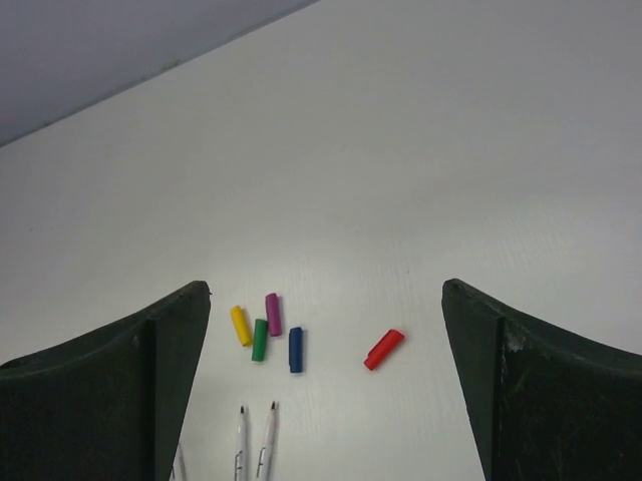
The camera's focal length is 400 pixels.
To list the red cap located at column 393, row 336 after the yellow cap located at column 239, row 321 when naming things across the image from one edge to the other, which edge, left or right, do you begin at? Return JSON. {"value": "left"}
On which side of the red cap located at column 393, row 336, right or left as the camera sees it, should a brace go so it doesn't tip when the gripper pushes it sideways? Return JSON. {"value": "right"}
From the camera's view, which side of the green cap located at column 259, row 325, right or left, is farther from the gripper? Return JSON. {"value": "left"}
If I rotate the picture 90 degrees clockwise, is the gripper below or above the green cap located at column 259, row 325? Return JSON. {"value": "below"}
